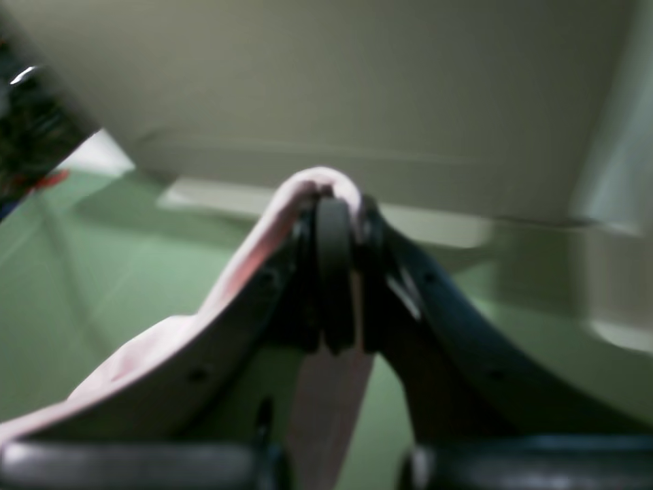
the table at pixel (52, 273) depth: 56.5 cm
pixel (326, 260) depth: 9.5 cm
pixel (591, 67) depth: 31.8 cm
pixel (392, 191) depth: 50.5 cm
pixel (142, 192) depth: 64.3 cm
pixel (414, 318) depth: 7.4 cm
